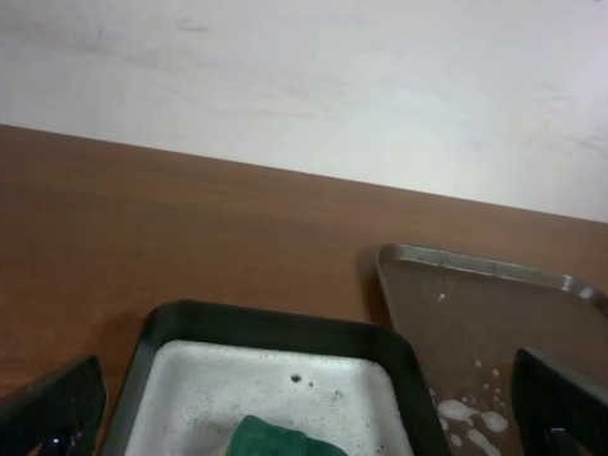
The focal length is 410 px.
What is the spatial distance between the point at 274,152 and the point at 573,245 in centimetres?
49.0

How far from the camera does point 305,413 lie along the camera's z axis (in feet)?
0.891

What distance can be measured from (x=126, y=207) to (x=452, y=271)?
0.376m

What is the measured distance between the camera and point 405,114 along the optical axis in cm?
60.9

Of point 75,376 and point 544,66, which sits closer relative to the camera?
point 75,376

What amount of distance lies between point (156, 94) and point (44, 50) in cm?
13.6

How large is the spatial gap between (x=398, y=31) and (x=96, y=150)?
43.2cm

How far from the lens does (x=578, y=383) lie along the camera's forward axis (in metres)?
0.073

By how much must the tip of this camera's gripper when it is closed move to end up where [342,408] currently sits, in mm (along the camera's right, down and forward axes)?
(26, 90, 186)

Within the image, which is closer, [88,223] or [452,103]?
[88,223]

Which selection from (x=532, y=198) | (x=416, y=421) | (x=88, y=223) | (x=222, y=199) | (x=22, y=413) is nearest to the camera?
(x=22, y=413)

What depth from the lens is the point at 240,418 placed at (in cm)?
25.9

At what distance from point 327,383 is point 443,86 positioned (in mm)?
474

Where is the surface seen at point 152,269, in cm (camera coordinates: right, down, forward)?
(-13.5, 3.7, 36.9)

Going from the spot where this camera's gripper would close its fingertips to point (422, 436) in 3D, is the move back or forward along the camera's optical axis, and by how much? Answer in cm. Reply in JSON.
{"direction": "forward", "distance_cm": 16.7}

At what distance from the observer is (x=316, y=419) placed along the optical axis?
0.270 metres

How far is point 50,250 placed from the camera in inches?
14.20

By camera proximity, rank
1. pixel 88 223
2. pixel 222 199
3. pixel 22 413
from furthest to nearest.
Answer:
pixel 222 199
pixel 88 223
pixel 22 413

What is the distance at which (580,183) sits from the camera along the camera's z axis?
709 mm

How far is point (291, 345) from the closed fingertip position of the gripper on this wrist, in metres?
0.220

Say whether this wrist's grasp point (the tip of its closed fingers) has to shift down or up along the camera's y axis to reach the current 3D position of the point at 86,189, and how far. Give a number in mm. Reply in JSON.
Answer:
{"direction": "up", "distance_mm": 77}

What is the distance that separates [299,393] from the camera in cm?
28.4

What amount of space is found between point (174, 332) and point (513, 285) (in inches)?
15.50

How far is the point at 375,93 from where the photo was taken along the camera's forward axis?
588mm

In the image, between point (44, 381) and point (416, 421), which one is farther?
point (416, 421)

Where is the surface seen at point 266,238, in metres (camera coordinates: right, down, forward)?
(-0.041, 0.012, 0.454)

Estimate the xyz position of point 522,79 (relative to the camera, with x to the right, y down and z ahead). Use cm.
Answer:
(32.6, -22.2, 60.5)
